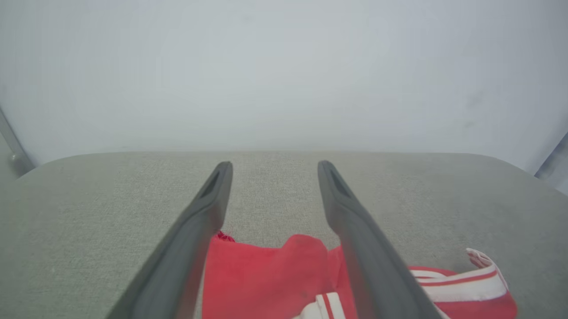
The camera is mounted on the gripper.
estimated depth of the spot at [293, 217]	11.7 in
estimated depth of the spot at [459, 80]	24.8 in
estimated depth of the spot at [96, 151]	24.4 in
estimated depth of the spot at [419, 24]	21.5 in
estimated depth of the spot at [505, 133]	29.2 in
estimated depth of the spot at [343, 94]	24.1 in
